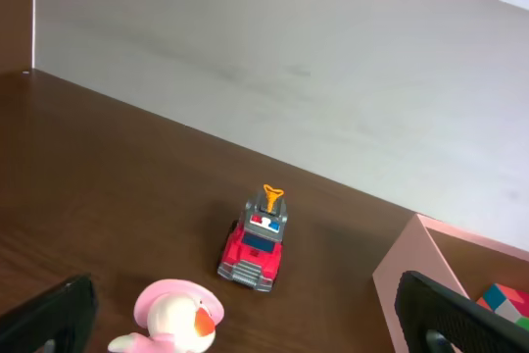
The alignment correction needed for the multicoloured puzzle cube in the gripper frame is 30.1 centimeters to the right and 21.4 centimeters down.
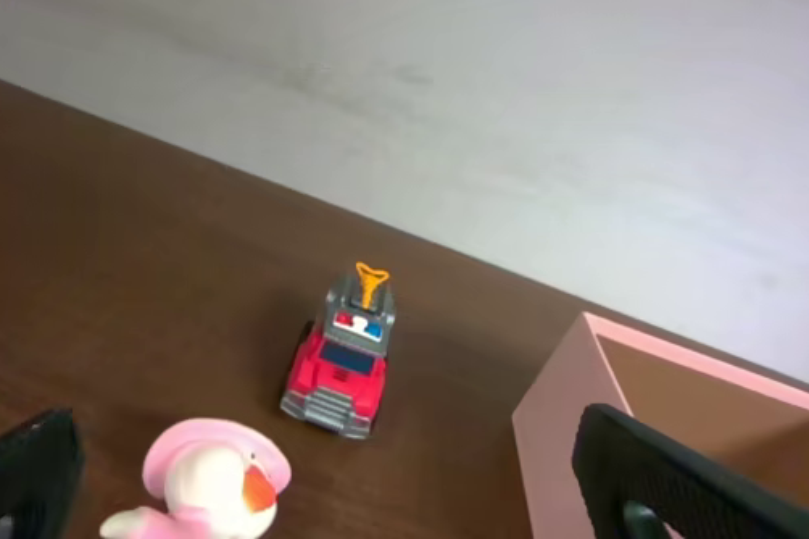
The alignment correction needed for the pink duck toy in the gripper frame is 4.7 centimeters to the left and 10.9 centimeters down.
